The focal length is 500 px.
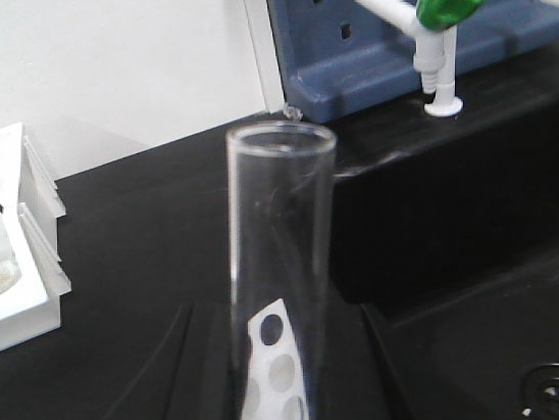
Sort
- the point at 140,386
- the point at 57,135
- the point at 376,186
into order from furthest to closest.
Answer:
the point at 57,135, the point at 376,186, the point at 140,386

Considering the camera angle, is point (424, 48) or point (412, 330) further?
point (412, 330)

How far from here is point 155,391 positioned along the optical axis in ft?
0.275

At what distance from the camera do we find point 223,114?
702 mm

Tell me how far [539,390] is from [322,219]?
23.71 inches

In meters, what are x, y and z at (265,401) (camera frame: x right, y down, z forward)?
(-0.003, 0.037, 0.099)

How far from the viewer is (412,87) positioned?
647 millimetres

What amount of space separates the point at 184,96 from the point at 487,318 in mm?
503

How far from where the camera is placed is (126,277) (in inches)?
19.68

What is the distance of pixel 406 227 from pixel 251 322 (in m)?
0.556

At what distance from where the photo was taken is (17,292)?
0.412 meters

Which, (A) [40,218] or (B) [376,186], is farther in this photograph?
(B) [376,186]

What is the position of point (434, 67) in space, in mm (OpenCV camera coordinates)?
(122, -112, 400)

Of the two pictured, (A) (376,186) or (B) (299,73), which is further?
(B) (299,73)

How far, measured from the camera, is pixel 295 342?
9.8cm

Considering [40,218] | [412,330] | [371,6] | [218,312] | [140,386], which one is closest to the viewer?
[140,386]

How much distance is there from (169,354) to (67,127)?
0.610m

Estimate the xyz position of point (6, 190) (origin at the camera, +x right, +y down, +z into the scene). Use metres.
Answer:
(-0.238, -0.017, 0.444)

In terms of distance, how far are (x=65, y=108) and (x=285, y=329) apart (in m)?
0.607

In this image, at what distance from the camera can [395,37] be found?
69.5 centimetres

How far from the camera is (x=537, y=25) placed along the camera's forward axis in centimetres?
67.4

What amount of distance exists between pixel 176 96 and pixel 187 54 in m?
0.057

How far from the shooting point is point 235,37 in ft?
2.126
